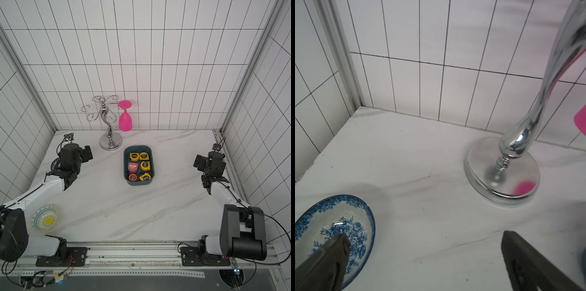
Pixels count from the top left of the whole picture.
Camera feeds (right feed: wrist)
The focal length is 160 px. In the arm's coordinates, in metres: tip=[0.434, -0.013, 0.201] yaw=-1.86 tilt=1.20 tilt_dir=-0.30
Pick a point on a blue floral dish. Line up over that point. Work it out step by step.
Blue floral dish: pixel (310, 227)
Going straight down, the gripper lands at: (414, 276)
Gap right in the picture ≈ -0.166 m
Gap up in the picture ≈ 0.057 m
Picture right, in the arm's axes = (cos(yaw), sin(yaw)) = (cos(-1.86), sin(-1.86)) = (-0.285, -0.958)
Picture up, in the arm's axes = (-sin(yaw), cos(yaw)) = (0.958, -0.285)
Move = gap right × picture right + gap up × picture up = -0.166 × (-0.285, -0.958) + 0.057 × (0.958, -0.285) = (0.102, 0.143) m
Target = tip + move = (0.434, -0.013) + (0.102, 0.143) = (0.536, 0.130) m
Distance to move = √(0.102² + 0.143²) = 0.176 m
Lined up already (within 0.02 m)? 0.176 ≥ 0.02, so no
